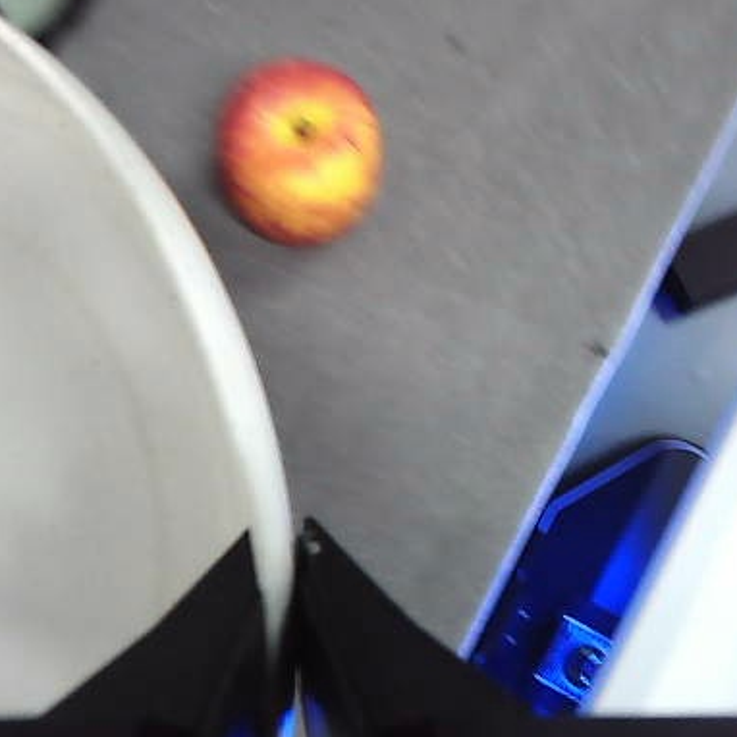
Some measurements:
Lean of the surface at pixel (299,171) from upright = 67°
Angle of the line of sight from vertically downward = 16°
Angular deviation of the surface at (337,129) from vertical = 78°
